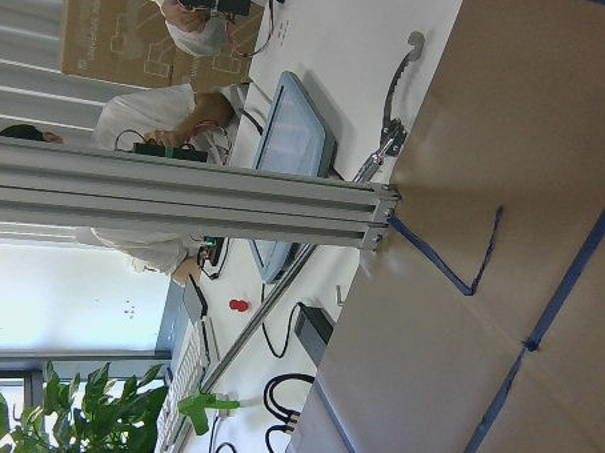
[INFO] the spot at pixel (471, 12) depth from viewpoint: 22.0 inches
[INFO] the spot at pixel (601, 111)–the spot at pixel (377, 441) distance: 14.9 inches
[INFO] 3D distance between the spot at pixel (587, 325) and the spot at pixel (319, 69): 26.0 inches
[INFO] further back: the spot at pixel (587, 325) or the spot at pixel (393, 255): The spot at pixel (393, 255)
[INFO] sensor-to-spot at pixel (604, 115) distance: 16.9 inches
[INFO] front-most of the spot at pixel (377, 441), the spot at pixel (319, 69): The spot at pixel (377, 441)
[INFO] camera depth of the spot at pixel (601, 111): 17.0 inches
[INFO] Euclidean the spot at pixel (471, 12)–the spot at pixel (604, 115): 7.1 inches
